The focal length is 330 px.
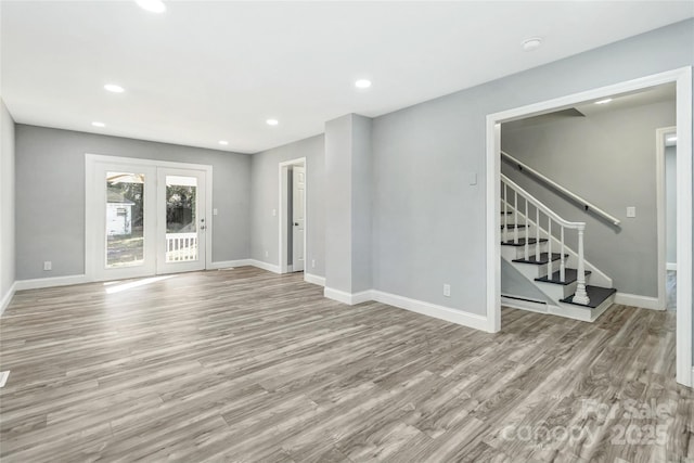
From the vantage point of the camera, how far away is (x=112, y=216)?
19.4ft

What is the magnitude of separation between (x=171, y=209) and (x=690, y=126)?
23.6ft

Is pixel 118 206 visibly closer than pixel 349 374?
No

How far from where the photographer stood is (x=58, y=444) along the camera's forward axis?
5.74 ft

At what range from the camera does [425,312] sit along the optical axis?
4.02 metres

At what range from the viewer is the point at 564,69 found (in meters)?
2.87

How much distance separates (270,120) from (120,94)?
180cm

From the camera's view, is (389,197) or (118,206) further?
(118,206)

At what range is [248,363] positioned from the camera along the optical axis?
271 centimetres

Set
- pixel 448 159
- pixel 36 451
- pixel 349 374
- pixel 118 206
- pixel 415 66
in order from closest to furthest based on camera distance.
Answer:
pixel 36 451, pixel 349 374, pixel 415 66, pixel 448 159, pixel 118 206

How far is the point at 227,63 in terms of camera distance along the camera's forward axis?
3.00m

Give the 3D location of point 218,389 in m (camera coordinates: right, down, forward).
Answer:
(-0.88, 1.09, 2.30)

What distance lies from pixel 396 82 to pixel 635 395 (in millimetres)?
3198

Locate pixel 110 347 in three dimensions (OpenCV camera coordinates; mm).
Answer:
(-2142, 1049, 3027)

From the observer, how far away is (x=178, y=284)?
18.5 ft

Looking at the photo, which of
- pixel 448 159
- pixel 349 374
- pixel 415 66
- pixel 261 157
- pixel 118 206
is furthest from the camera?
pixel 261 157

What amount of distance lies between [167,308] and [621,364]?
4762 mm

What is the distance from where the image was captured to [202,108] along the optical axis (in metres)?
4.31

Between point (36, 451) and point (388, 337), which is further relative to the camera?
point (388, 337)

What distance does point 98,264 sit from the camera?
19.0ft

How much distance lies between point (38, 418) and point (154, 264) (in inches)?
190

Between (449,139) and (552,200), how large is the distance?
240 centimetres

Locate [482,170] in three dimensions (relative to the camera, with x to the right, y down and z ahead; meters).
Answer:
(1.38, -0.62, 3.43)
